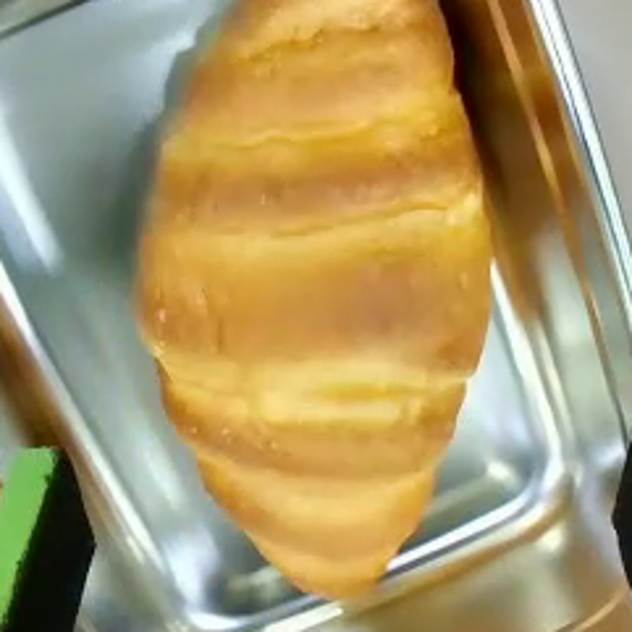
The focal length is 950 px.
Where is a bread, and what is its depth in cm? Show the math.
Location: (316, 242)
Endpoints: (148, 206), (492, 277)
Apparent size = √((492 - 148)² + (277 - 206)²) = 351 px
Actual size ≈ 6.4 cm
Depth = focal length · actual size / apparent size = 950 · 6.4 / 351 = 17.3 cm
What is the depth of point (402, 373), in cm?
16.7
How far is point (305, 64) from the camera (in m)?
0.165
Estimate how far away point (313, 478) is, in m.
0.176
